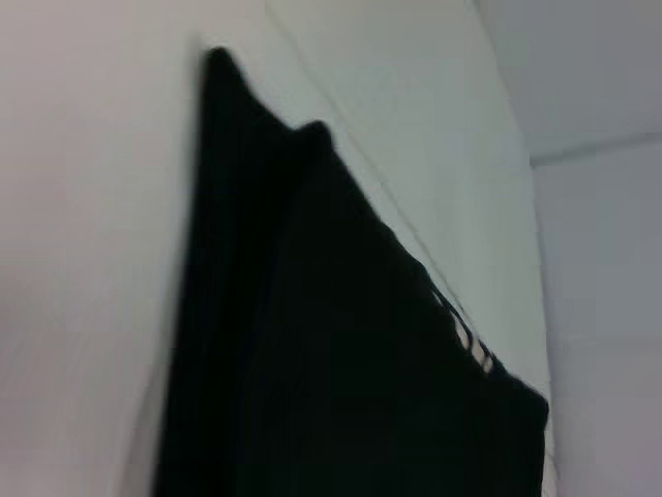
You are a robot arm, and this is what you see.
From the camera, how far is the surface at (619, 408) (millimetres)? Its depth is about 956 millimetres.
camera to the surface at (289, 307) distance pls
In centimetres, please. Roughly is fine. The camera is 31 centimetres from the surface at (289, 307).
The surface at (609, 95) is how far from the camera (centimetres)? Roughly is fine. It's about 110 centimetres away.
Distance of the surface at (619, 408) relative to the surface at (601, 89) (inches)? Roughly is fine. Best guess: 21 inches.
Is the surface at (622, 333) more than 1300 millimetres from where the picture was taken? No
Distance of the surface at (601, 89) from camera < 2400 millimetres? Yes
